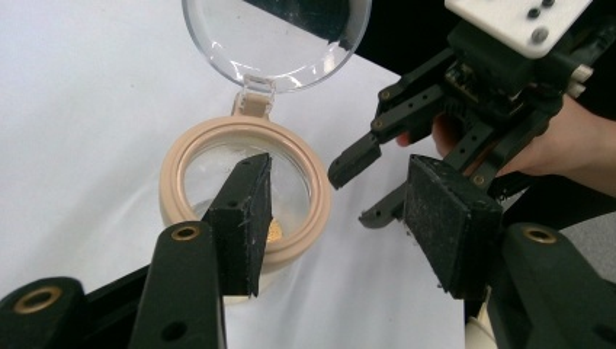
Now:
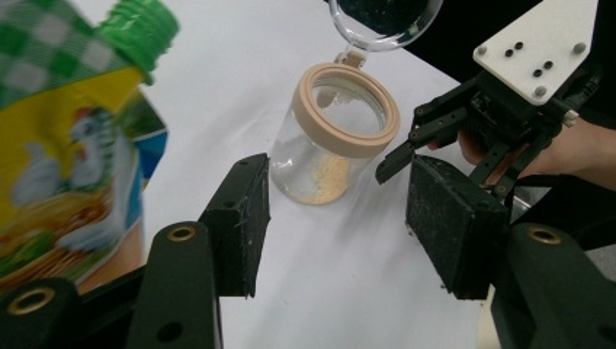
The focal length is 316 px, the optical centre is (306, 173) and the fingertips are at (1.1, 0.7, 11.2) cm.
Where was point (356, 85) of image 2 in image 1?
[265, 142]
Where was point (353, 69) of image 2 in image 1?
[257, 121]
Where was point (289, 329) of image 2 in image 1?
out of view
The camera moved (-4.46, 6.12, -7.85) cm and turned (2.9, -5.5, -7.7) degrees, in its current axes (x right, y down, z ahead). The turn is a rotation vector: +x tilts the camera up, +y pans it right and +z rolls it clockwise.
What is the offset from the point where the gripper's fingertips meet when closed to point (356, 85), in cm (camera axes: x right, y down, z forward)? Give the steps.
Match in image 1: (265, 142)
Lens distortion: small
Corrected for the turn = (265, 142) rotated by (-2.9, 5.5, 7.7) degrees = (299, 155)
Disparity in y = 155 - 85 = 70 px
Pixels from centre = 155 - 173 = -18 px
Depth = (focal length · move down - pixels from centre · move ahead) / disparity = (316 · 6.12 - (-18) · (-7.85)) / 70 = (1933.92 - 141.3) / 70 = 1792.62 / 70 = 25.6 cm
Right of the camera = (x - centre x) · depth / focal length = (356 - 306) · 25.6 / 316 = 4.1 cm
Down from the camera = (y - centre y) · depth / focal length = (85 - 173) · 25.6 / 316 = -7.1 cm
Offset = (right, down, depth) - fingertips = (4.1, -7.1, 25.6) - (1.1, 0.7, 11.2) = (3.0, -7.8, 14.4) cm
Between the fingers? no
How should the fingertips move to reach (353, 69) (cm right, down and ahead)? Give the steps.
Match in image 1: (257, 121)
Lens distortion: small
Corrected for the turn = (257, 121) rotated by (-2.9, 5.5, 7.7) degrees = (294, 134)
Disparity in y = 134 - 69 = 65 px
Pixels from centre = 134 - 173 = -39 px
Depth = (focal length · move down - pixels from centre · move ahead) / disparity = (316 · 6.12 - (-39) · (-7.85)) / 65 = (1933.92 - 306.15) / 65 = 1627.77 / 65 = 25.0 cm
Right of the camera = (x - centre x) · depth / focal length = (353 - 306) · 25.0 / 316 = 3.7 cm
Down from the camera = (y - centre y) · depth / focal length = (69 - 173) · 25.0 / 316 = -8.2 cm
Offset = (right, down, depth) - fingertips = (3.7, -8.2, 25.0) - (1.1, 0.7, 11.2) = (2.6, -8.9, 13.8) cm
Between the fingers? no
